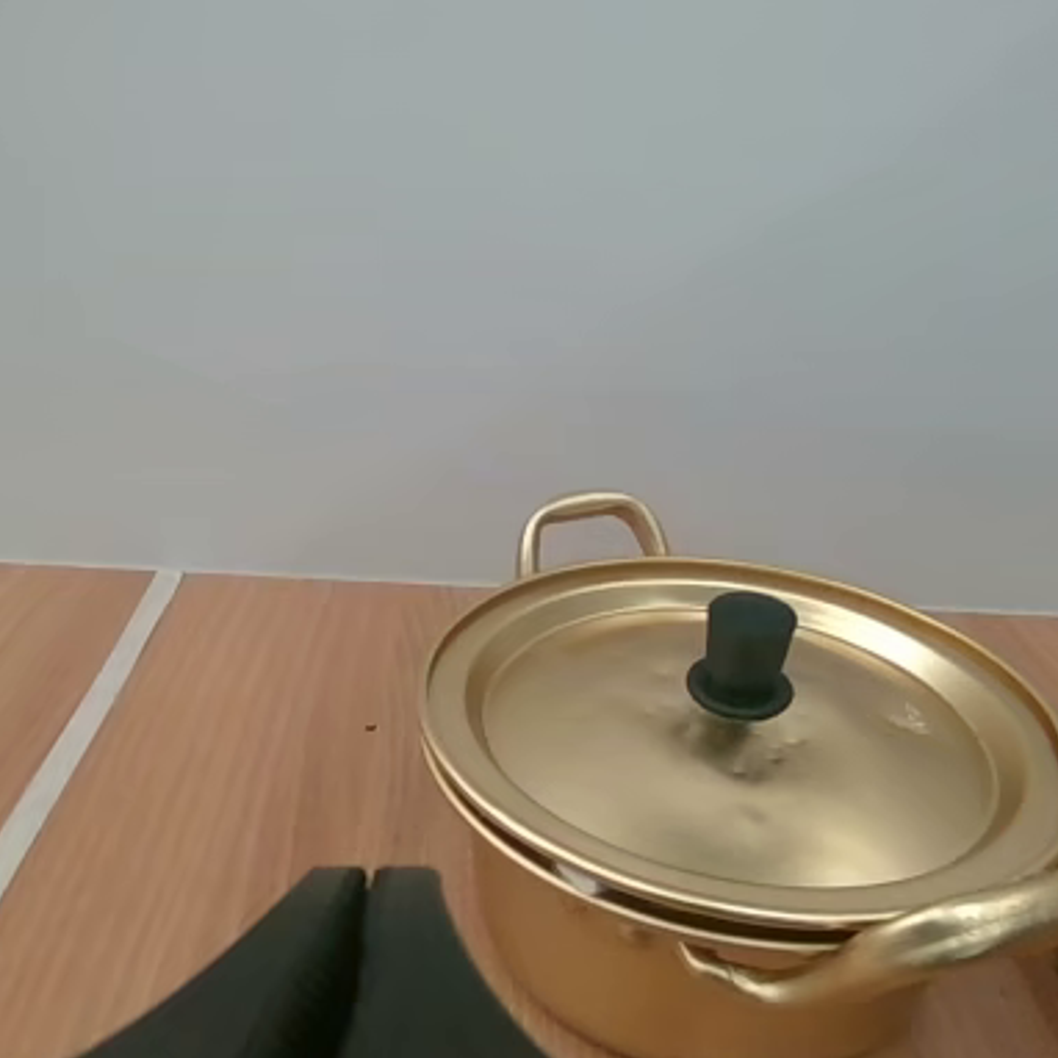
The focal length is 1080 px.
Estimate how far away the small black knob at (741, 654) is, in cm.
28.2
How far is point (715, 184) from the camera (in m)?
0.407
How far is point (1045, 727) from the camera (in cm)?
28.5
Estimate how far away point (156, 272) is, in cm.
43.0
